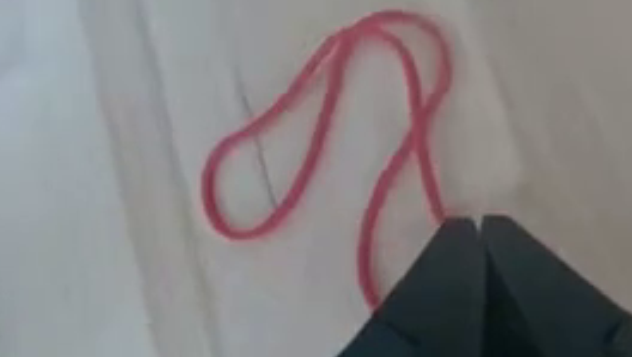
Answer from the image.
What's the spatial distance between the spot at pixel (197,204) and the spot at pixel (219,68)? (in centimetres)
Approximately 3.8 cm

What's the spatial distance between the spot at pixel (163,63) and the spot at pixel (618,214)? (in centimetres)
Approximately 13.4 cm

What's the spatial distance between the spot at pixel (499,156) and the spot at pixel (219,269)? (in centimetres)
Approximately 8.4 cm

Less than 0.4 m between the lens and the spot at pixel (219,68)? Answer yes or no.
Yes

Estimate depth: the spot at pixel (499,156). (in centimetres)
Approximately 17.5 cm

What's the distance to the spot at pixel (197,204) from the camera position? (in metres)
Approximately 0.220 m

